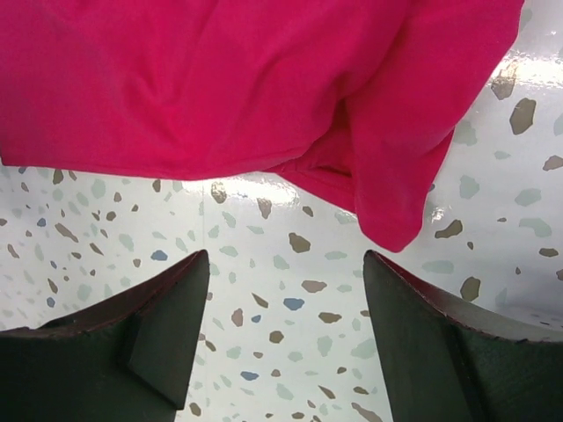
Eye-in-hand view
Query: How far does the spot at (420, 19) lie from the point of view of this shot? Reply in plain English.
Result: I'd say 17.7 cm.
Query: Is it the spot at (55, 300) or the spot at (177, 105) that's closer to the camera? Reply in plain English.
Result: It's the spot at (177, 105).
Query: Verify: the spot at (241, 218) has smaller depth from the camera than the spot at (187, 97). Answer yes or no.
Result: no
